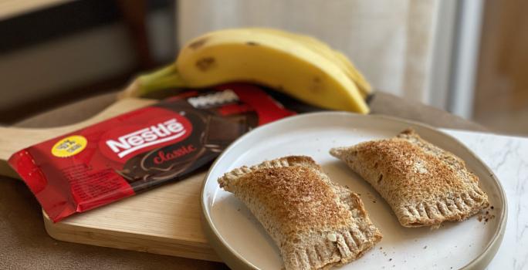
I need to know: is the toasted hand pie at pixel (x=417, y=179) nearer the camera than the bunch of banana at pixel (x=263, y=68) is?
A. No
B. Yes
B.
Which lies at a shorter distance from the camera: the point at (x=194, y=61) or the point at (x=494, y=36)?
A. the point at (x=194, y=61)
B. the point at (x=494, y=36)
A.
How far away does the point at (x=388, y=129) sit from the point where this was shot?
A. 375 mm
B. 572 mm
B.
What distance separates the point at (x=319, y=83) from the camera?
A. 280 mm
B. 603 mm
B.
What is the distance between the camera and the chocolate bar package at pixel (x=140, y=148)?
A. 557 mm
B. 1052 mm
A.
